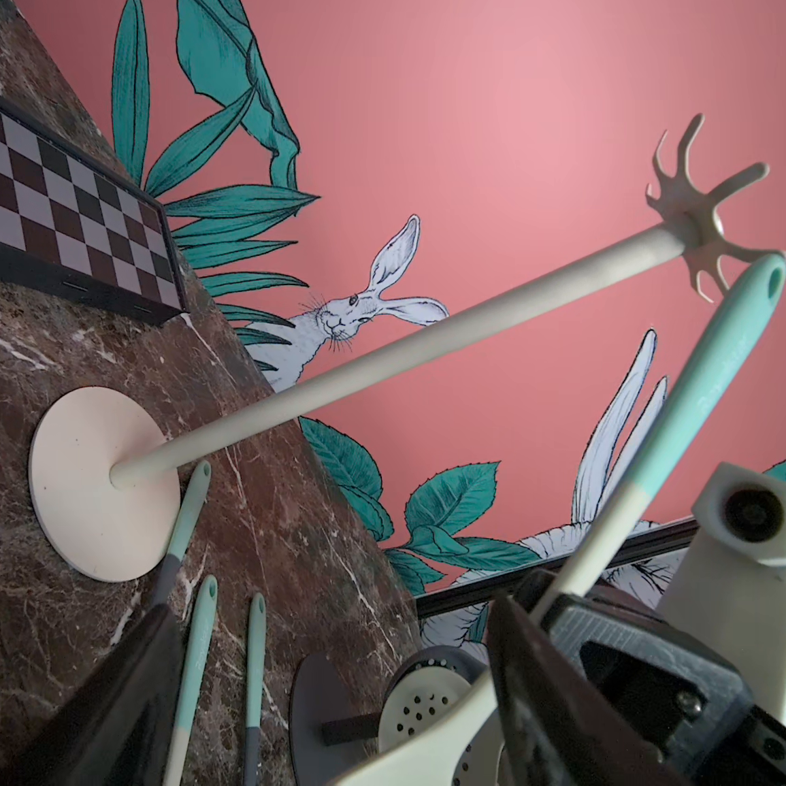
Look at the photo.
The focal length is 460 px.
How far am I from the checkerboard tile near (7, 186), measured at the fingertips (inches)? Return JSON.
Answer:
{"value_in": 13.8}
